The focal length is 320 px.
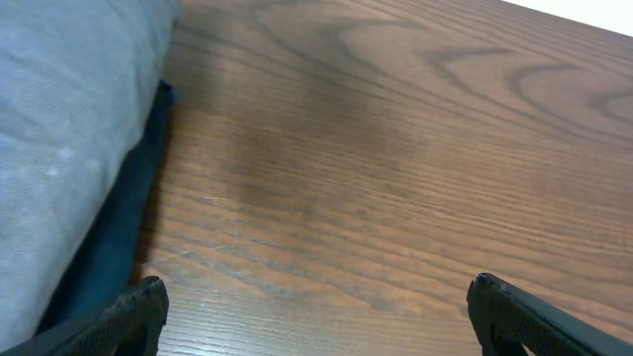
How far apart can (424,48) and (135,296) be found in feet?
1.11

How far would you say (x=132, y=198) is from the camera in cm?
21.2

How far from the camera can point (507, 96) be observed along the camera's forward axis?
0.34 meters

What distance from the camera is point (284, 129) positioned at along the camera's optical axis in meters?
0.29

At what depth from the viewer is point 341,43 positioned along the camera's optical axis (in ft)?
1.03

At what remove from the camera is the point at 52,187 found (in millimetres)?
142

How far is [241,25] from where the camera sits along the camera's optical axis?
30.1 centimetres

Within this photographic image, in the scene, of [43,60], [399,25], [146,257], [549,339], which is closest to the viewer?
[549,339]

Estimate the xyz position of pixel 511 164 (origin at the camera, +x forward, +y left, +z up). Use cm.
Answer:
(31.9, -19.3, 1.4)

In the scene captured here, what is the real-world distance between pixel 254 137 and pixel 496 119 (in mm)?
243

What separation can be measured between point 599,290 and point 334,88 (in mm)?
319

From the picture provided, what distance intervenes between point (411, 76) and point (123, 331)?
31.5 cm

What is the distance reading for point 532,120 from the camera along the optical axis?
33.5 centimetres

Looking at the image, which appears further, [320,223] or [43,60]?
[320,223]

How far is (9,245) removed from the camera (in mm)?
137

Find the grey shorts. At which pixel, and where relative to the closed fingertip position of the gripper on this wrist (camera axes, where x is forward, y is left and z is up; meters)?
[59,138], offset (0.049, 0.117, 0.052)

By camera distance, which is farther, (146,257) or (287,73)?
(287,73)

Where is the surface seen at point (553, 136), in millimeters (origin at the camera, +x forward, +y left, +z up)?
(334, -246, 44)
